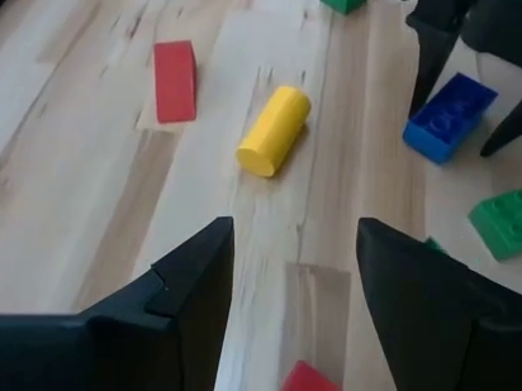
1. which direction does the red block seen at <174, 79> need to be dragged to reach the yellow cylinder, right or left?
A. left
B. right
B
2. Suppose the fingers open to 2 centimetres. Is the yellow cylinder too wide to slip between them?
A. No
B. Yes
B
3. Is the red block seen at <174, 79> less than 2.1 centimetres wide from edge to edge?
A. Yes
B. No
B
